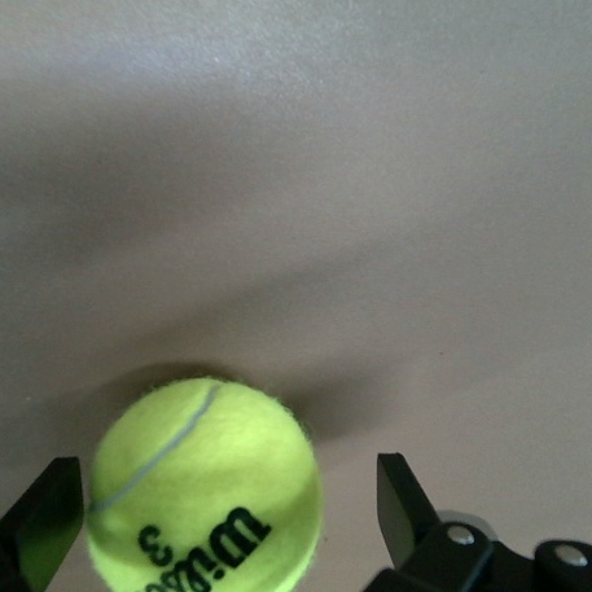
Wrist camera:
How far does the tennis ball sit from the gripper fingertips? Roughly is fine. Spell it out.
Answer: five centimetres
